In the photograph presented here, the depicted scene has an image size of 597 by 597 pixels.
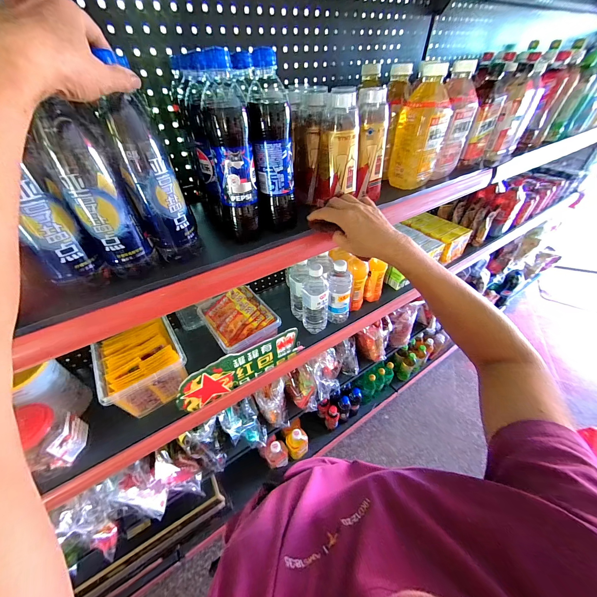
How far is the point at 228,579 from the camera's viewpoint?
0.703 ft

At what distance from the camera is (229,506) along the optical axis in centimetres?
108.8

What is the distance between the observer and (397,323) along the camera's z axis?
1051 mm

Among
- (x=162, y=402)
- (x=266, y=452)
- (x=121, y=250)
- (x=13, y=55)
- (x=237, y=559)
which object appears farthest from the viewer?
(x=266, y=452)

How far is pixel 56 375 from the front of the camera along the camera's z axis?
1.695ft

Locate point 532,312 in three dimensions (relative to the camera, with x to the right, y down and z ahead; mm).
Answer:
(2029, 118, 2175)

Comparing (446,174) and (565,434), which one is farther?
(446,174)

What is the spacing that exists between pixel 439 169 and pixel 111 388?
0.861 m

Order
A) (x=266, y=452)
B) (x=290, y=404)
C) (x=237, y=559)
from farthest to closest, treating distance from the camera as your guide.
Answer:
(x=266, y=452) > (x=290, y=404) > (x=237, y=559)

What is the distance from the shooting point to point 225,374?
55.7 cm

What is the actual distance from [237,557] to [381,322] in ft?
2.727

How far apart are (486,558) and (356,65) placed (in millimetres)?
857

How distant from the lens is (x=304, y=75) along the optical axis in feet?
1.845

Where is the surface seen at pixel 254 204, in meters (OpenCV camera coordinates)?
(-0.070, -0.150, 0.400)

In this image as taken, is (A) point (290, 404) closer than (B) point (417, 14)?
No

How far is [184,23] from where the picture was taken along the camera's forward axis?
420mm

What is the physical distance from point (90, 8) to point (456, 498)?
76.0 centimetres

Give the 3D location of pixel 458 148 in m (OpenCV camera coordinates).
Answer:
(0.368, -0.346, 0.579)

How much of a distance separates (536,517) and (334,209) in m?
0.393

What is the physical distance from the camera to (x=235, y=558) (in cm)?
23.5

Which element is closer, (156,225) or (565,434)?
(565,434)

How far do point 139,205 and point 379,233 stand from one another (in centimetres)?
33.2

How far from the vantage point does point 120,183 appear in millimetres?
302
